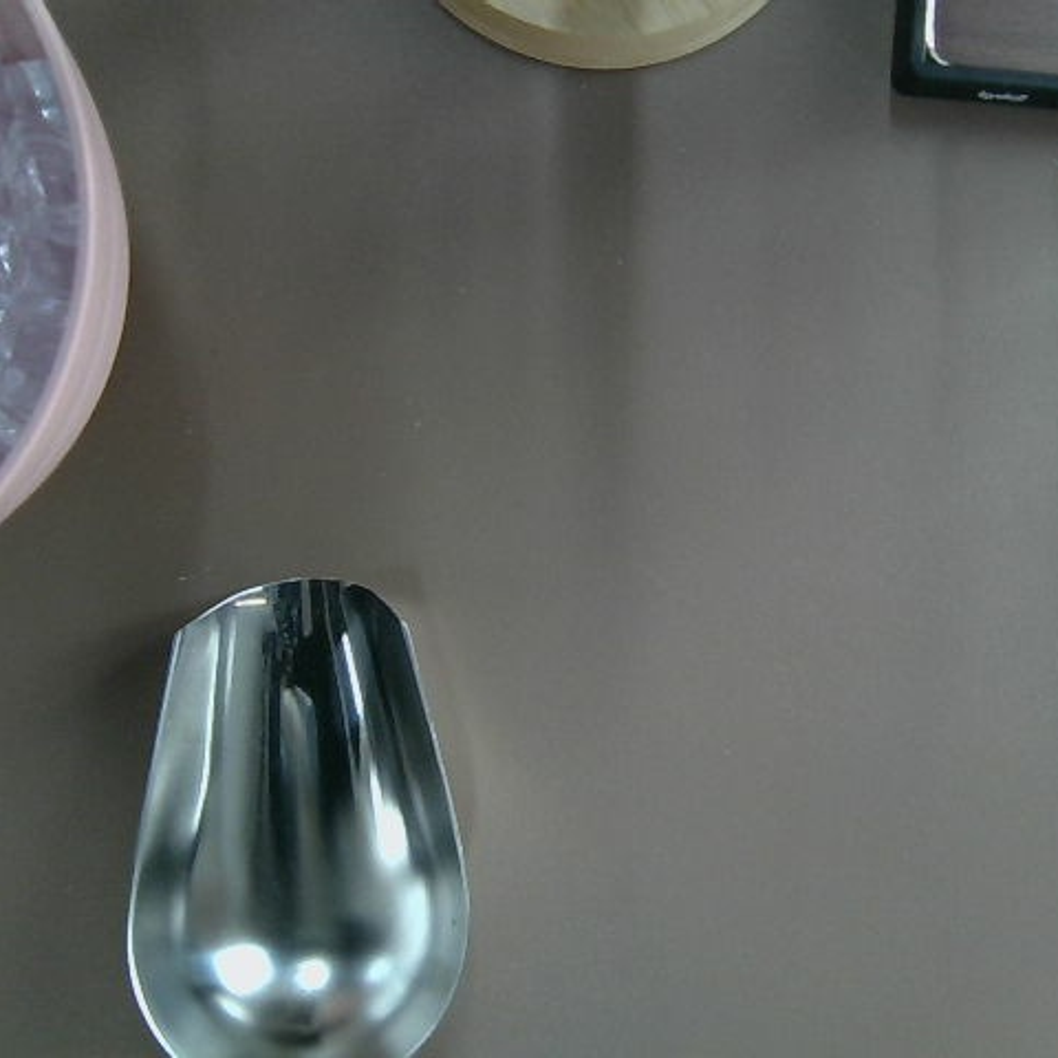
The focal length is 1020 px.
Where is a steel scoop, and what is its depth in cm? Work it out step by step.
Position in the image: (300, 898)
Edges: (142, 818), (452, 818)
Span in the image = 452 - 142 = 310 px
Real span ≈ 8.8 cm
Depth = focal length * real span / span in the image = 1020 * 8.8 / 310 = 29.0 cm
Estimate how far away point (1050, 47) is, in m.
0.322
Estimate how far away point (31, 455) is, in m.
0.227
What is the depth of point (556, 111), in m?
0.320
